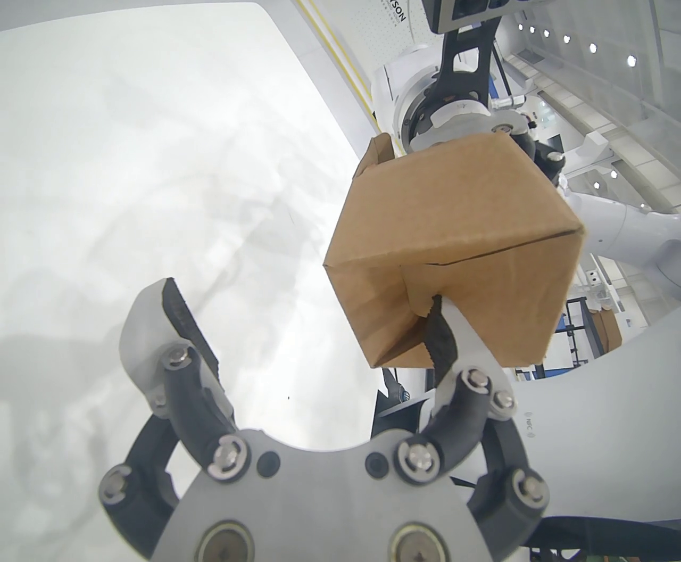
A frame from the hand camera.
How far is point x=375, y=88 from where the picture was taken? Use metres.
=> 0.262 metres.
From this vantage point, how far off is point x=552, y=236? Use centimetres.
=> 7.1 centimetres.
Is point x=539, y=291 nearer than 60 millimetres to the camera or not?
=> No.
